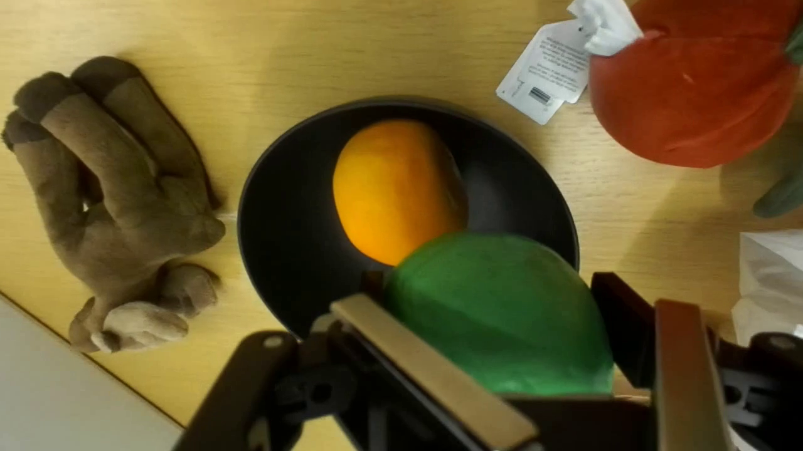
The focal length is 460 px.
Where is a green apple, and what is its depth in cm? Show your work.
Pixel: (502, 319)
Edge pixels: (425, 246), (612, 391)
Apparent span = √((612 − 425)² + (391 − 246)²) = 237 px
Real span ≈ 6.6 cm
Distance from the camera = focal length × real span / apparent span = 460 × 6.6 / 237 = 12.8 cm
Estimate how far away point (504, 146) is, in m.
0.206
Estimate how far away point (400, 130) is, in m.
0.209
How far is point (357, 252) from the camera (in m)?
0.304
